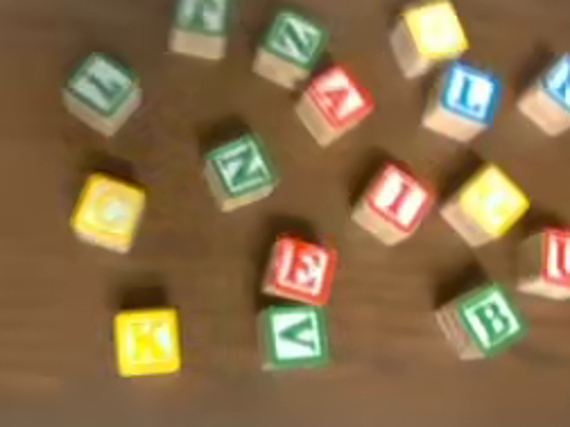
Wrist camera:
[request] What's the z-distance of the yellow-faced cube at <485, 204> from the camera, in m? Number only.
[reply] 0.416
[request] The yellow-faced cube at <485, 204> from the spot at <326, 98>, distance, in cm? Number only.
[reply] 10.5
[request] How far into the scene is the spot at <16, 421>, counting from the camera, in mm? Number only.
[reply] 371
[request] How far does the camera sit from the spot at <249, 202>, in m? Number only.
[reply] 0.422
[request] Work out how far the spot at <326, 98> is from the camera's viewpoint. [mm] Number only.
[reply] 413
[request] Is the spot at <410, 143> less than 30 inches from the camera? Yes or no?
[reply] yes
